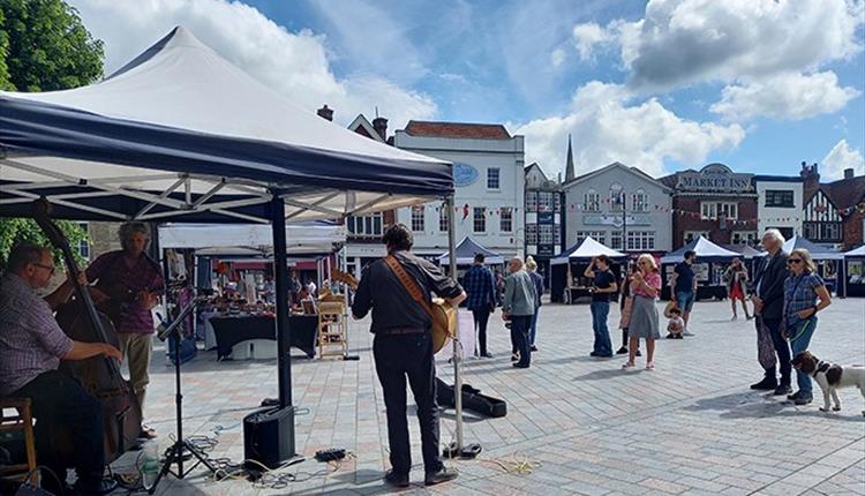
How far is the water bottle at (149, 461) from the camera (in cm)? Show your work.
Edges: (148, 441), (150, 488)
Actual span: about 30.8 cm
Span in the image = sqrt((150 - 148)^2 + (488 - 441)^2) = 47 px
Focal length: about 560 px
Distance from the camera = focal length * actual span / span in the image = 560 * 30.8 / 47 = 367.0 cm
